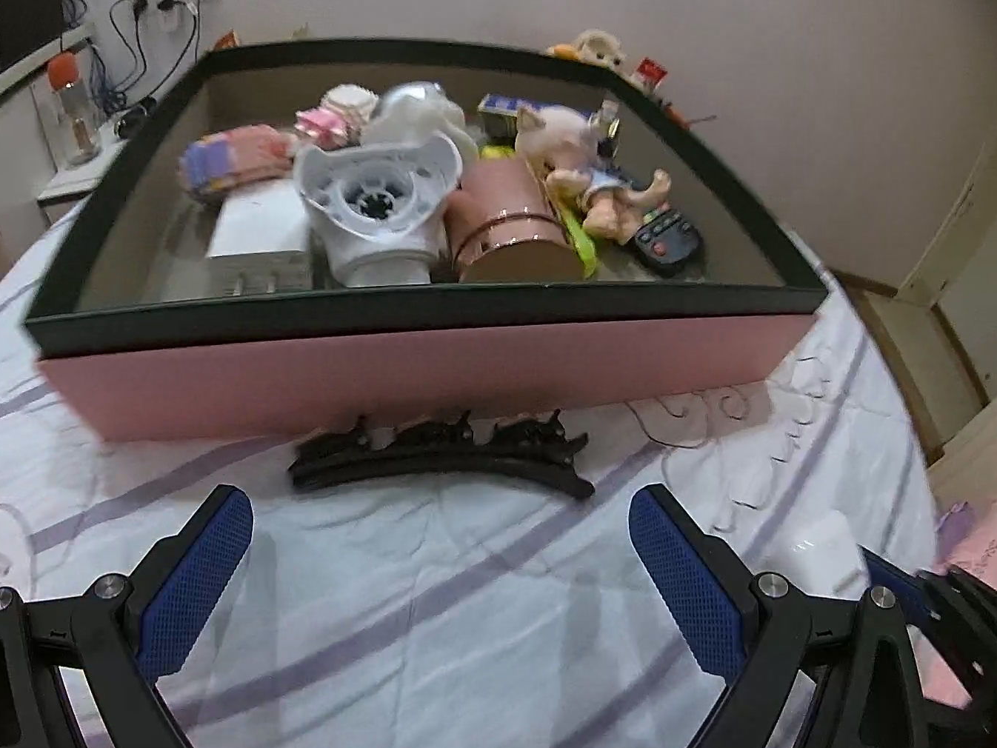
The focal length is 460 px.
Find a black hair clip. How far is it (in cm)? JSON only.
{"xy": [441, 455], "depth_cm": 13.2}
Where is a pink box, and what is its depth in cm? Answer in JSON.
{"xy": [418, 374], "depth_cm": 12.2}
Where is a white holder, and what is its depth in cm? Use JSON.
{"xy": [374, 204], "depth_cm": 15.4}
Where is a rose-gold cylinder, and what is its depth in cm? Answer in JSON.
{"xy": [507, 226], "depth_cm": 14.2}
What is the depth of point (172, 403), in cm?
11.4
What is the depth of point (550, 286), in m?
0.11
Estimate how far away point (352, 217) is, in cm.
14.6
